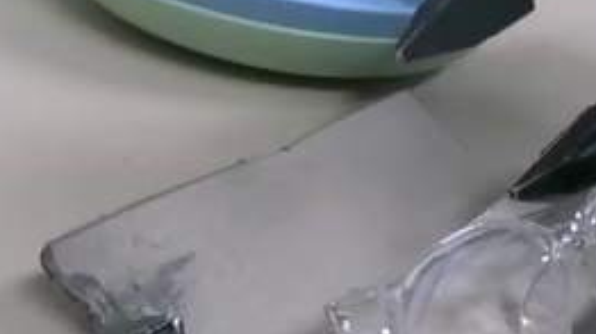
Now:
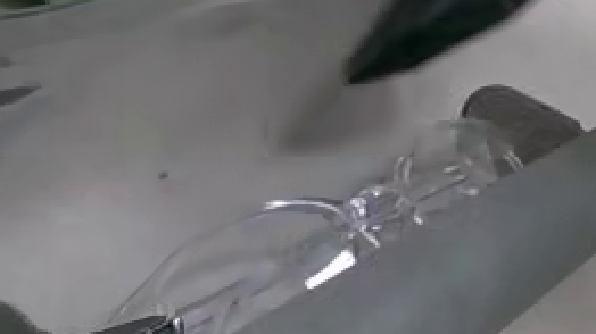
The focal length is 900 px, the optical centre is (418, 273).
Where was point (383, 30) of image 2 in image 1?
moved
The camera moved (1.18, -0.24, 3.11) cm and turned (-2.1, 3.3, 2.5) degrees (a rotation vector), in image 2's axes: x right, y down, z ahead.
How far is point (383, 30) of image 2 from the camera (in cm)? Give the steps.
Same point in image 1: it moved, so can't triangulate
Estimated depth: about 19.9 cm
